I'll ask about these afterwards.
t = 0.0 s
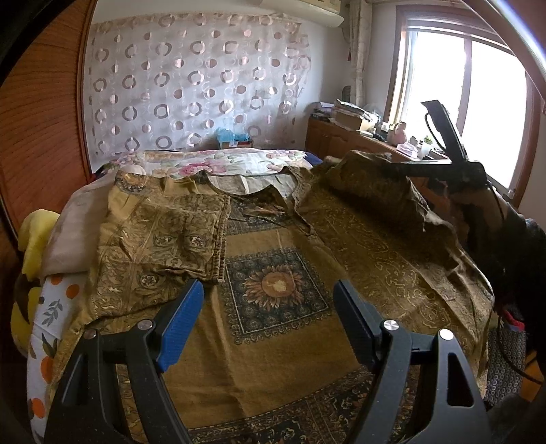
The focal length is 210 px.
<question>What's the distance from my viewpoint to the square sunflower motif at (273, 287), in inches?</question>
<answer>7.8 inches</answer>
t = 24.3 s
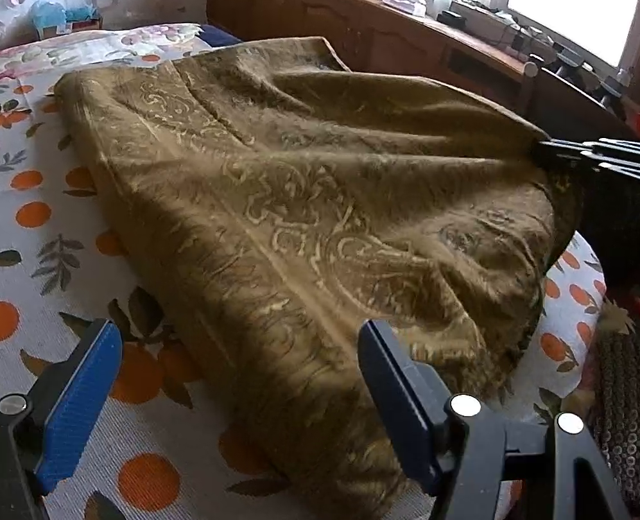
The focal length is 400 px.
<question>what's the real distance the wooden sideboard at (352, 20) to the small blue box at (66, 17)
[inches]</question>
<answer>50.9 inches</answer>
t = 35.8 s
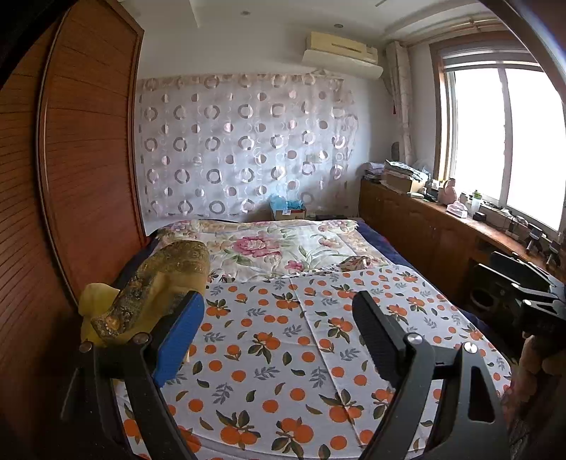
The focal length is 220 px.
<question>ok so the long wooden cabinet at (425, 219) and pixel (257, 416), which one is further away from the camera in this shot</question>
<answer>the long wooden cabinet at (425, 219)</answer>
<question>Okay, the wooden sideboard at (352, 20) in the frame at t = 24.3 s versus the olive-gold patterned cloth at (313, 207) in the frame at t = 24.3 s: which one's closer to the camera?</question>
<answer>the olive-gold patterned cloth</answer>
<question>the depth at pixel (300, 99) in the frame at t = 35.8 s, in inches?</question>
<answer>70.5 inches</answer>
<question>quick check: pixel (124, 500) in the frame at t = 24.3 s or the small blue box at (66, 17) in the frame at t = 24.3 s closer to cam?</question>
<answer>pixel (124, 500) in the frame at t = 24.3 s</answer>
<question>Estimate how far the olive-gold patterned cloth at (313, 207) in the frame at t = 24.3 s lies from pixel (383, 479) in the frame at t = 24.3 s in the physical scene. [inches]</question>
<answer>4.8 inches</answer>
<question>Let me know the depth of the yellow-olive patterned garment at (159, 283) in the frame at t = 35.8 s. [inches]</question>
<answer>14.4 inches</answer>
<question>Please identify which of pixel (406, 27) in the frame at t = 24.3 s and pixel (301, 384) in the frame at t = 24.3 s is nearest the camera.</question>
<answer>pixel (301, 384) in the frame at t = 24.3 s</answer>
